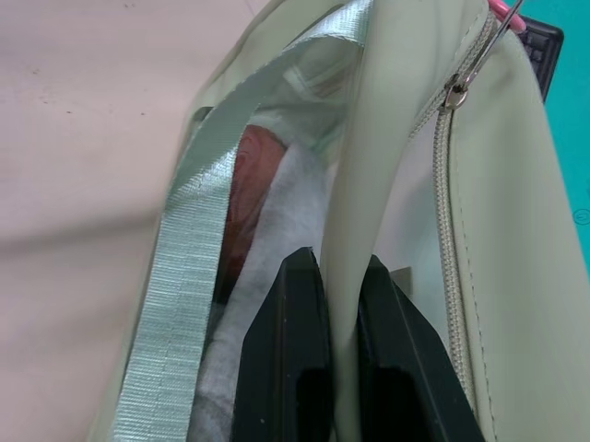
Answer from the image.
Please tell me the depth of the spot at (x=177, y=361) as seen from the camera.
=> 8.8 centimeters
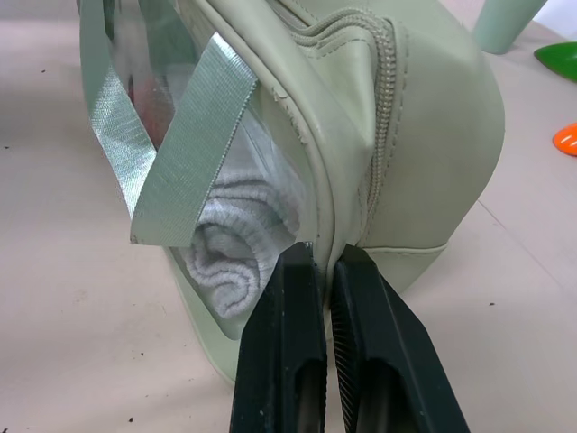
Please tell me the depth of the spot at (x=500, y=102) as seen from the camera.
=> 10.4 centimeters
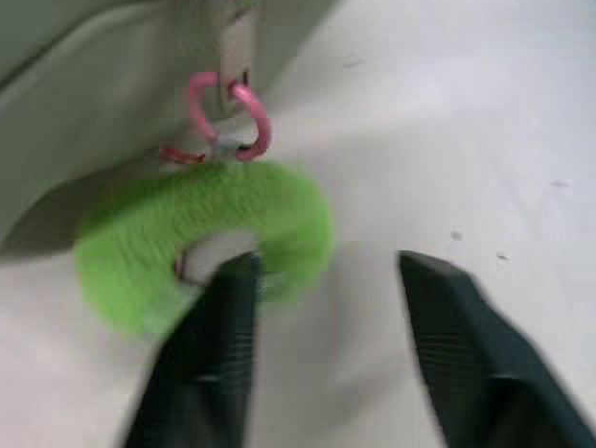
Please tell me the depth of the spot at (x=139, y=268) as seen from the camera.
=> 10.5 centimeters
